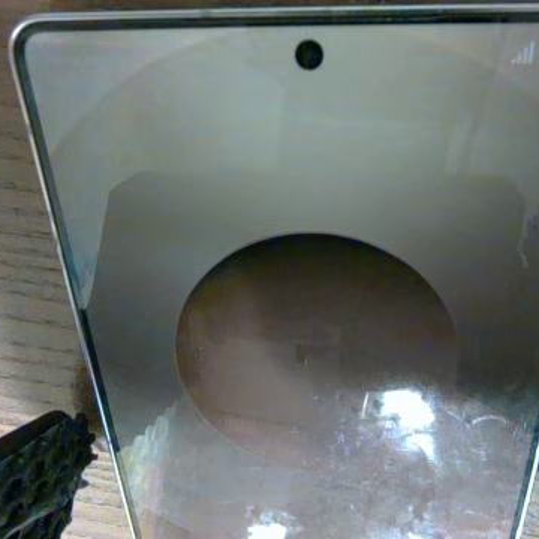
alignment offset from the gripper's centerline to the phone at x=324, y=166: 0.2 cm right / 5.6 cm up
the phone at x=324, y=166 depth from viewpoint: 6.5 cm
